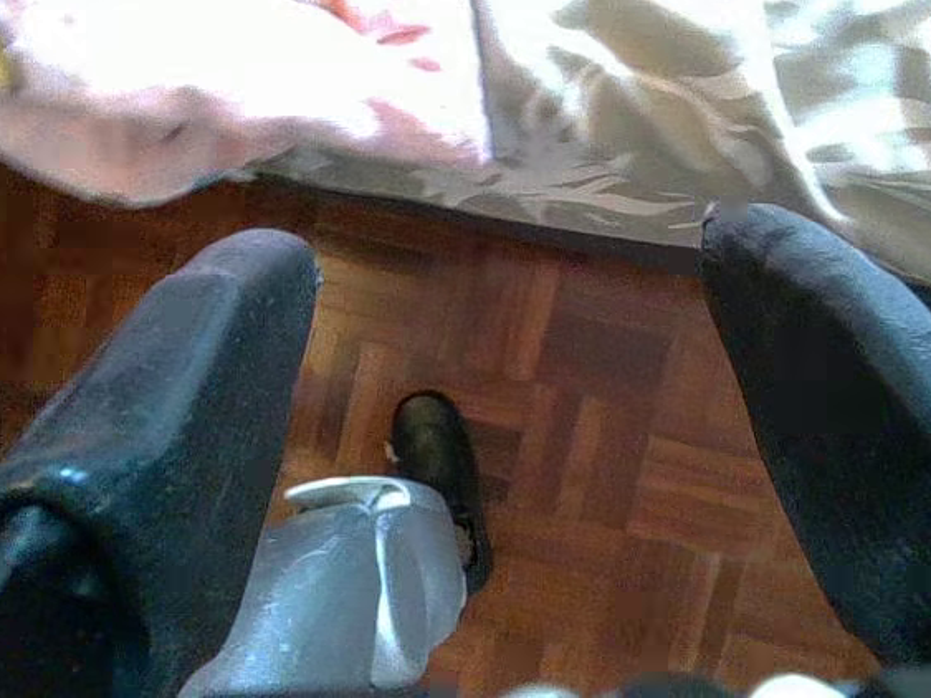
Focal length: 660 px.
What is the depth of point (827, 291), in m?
0.071
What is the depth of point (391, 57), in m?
0.244
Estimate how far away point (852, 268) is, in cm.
7.1
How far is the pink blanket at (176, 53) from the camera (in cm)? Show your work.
Physical span ≈ 16.4 cm
Edges: (4, 53), (477, 53)
Span in pixels = 477 − 4 = 473 px
Depth = focal length × physical span / span in pixels = 660 × 16.4 / 473 = 22.9 cm
